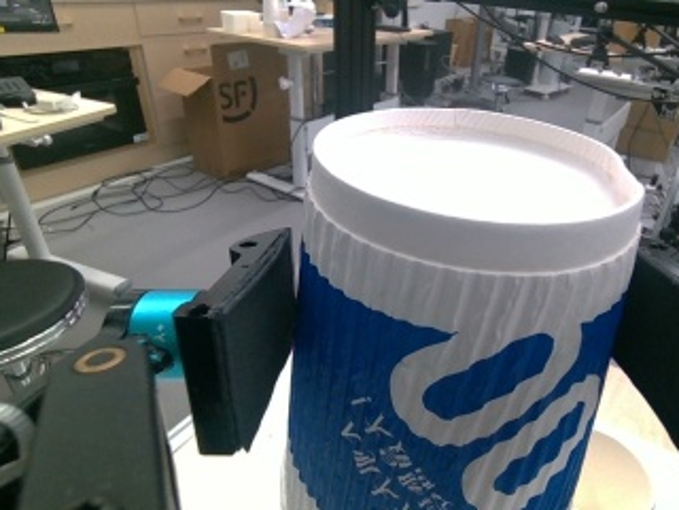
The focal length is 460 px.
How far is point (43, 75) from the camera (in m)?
1.929
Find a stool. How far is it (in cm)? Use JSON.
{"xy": [20, 296], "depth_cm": 89.7}
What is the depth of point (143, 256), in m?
1.766
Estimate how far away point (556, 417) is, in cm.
7.2
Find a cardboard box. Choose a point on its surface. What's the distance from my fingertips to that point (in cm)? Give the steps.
Where the fingertips would meet: pixel (444, 285), depth ≈ 11.4 cm
Cardboard box: pixel (234, 98), depth ≈ 222.0 cm
Forward = object depth − fingertip depth = 222.0 − 11.4 = 210.6 cm
Right of the fingertips ≈ -83.7 cm
Down from the fingertips ≈ -76.0 cm
Straight-line distance = √(forward² + right² + down²) = √(210.6² + (-83.7)² + (-76.0)²) = 239.0 cm
